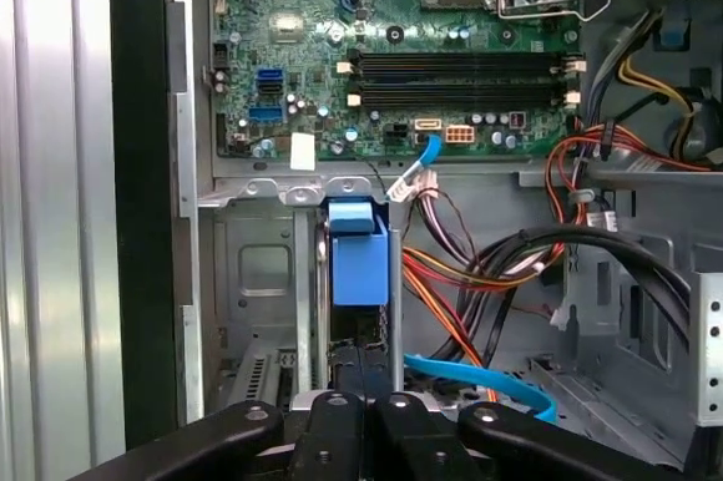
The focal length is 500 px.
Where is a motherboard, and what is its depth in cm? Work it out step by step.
Position in the image: (362, 38)
Edges: (213, 21), (579, 21)
Apparent span = 579 - 213 = 366 px
Real span ≈ 24.2 cm
Depth = focal length × real span / apparent span = 500 × 24.2 / 366 = 33.1 cm
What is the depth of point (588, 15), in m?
0.312
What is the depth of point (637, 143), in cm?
29.0
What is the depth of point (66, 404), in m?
0.346
